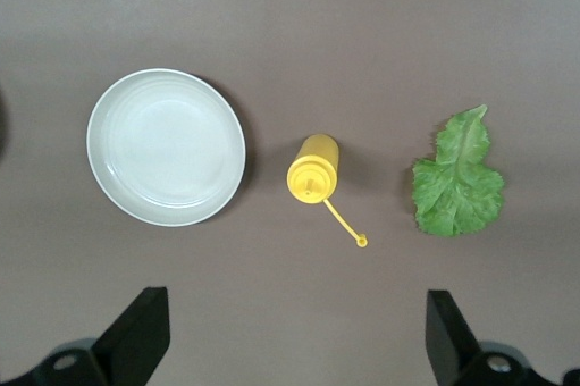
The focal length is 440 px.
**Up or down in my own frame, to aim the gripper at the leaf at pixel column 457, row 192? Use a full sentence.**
In the end effector's frame, the vertical direction toward the leaf at pixel column 457, row 192 is down.

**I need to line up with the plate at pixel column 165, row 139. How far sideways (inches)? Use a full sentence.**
Measured sideways from the fingers, the position of the plate at pixel column 165, row 139 is 7.7in to the left.

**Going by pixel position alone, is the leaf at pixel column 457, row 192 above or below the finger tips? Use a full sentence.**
In the picture, the leaf at pixel column 457, row 192 is above the finger tips.

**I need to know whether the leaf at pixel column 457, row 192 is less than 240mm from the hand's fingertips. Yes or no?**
No.

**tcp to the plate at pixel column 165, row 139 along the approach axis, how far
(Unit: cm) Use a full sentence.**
Ignoring sideways offset, the plate at pixel column 165, row 139 is ahead of the fingertips along the tool axis by 39.8cm.

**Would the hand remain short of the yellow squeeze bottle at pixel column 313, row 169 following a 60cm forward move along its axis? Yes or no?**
No.

